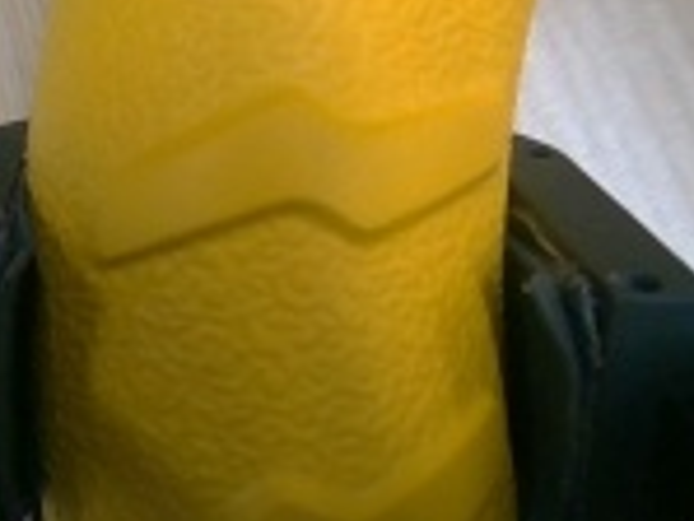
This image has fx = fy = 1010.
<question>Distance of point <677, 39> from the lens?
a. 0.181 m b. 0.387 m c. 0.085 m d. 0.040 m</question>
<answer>a</answer>
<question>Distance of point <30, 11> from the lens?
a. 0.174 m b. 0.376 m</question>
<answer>a</answer>
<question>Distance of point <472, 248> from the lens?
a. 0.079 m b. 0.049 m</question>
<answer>a</answer>
